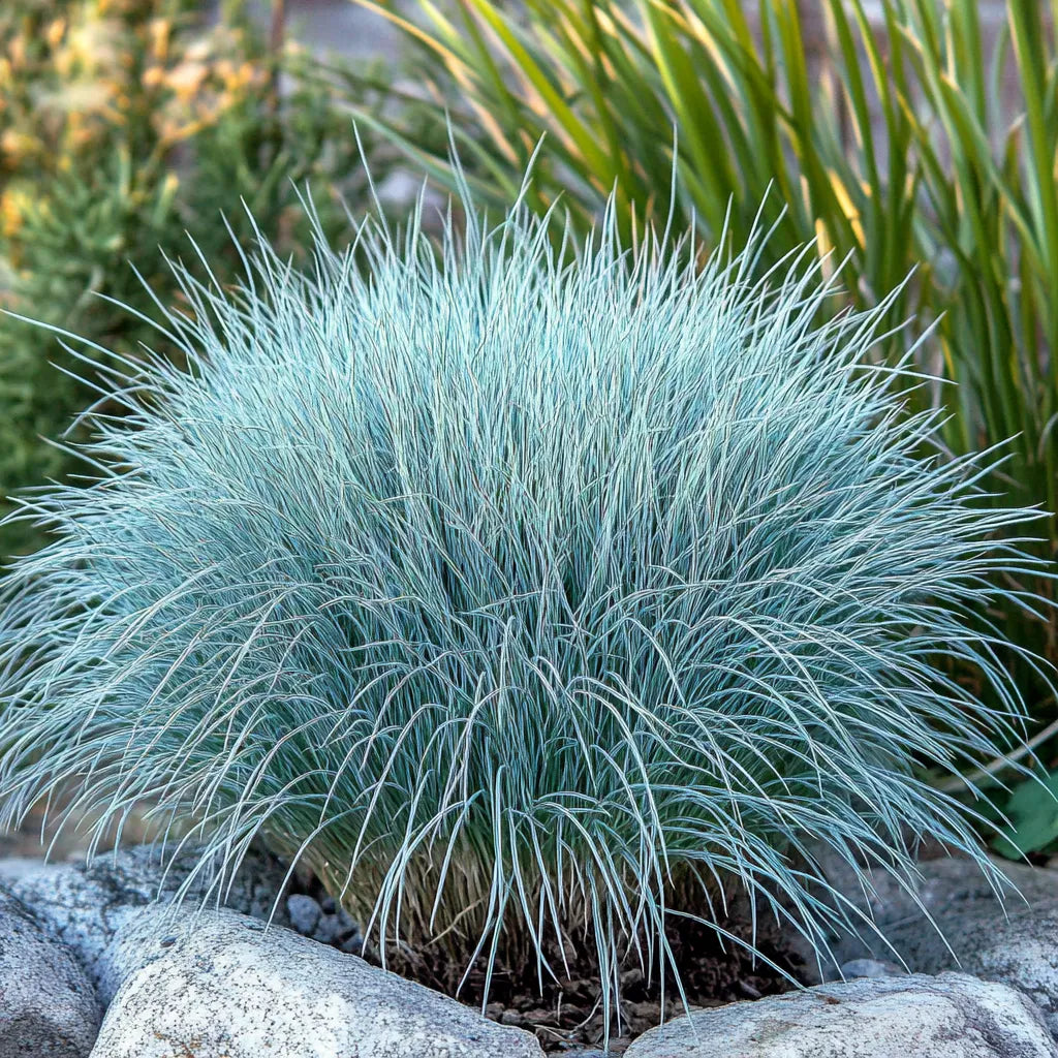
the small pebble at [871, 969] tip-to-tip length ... 0.027 m.
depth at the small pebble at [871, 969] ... 0.762 m.
